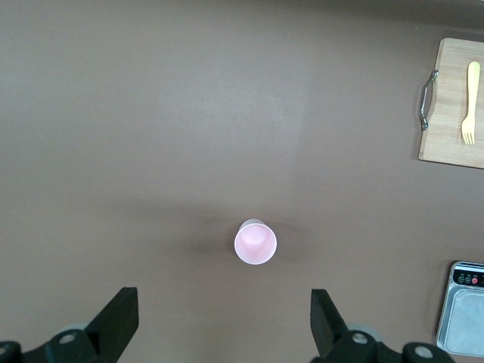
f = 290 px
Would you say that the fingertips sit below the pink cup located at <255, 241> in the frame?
Yes.
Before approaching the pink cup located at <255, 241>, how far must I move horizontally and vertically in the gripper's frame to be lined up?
Right by 3.4 centimeters, down by 9.4 centimeters.
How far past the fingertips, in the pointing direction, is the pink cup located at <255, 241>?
About 43.6 centimeters.
